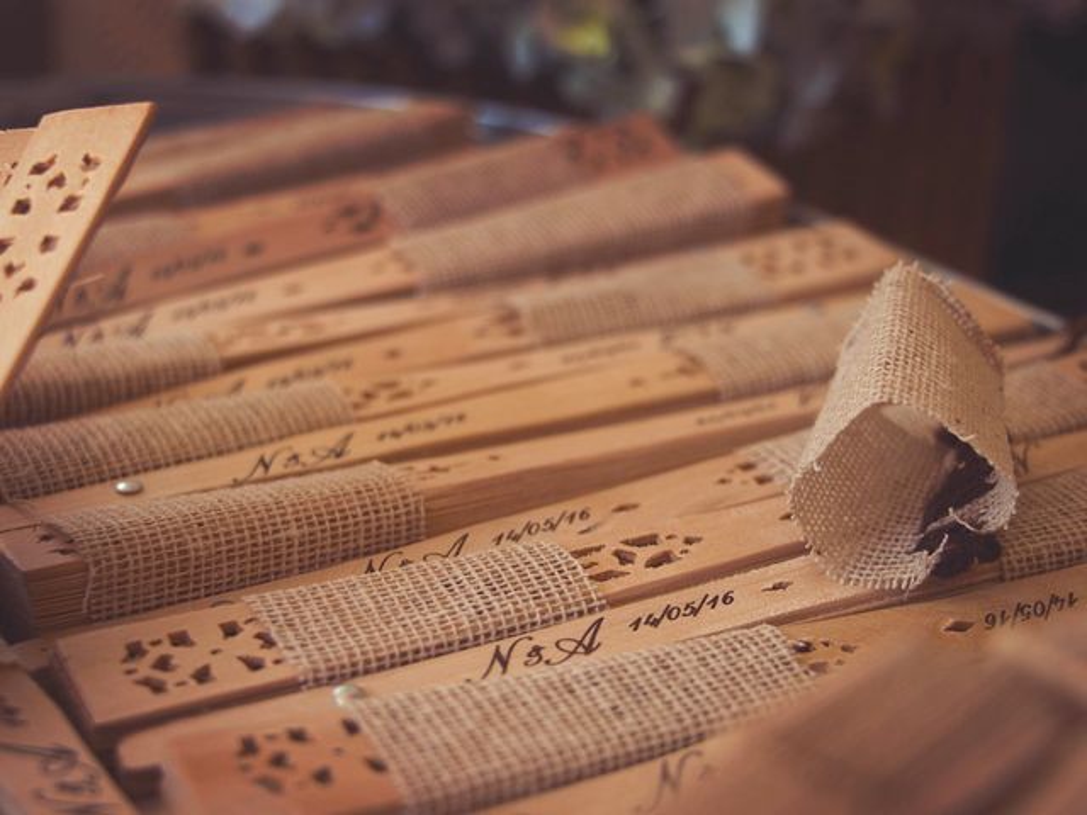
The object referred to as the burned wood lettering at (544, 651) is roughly 2.1 centimetres long.
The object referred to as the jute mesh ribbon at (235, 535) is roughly 6.3 centimetres long.
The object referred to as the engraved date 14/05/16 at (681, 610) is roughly 2.0 centimetres long.
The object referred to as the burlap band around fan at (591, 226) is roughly 9.4 centimetres long.
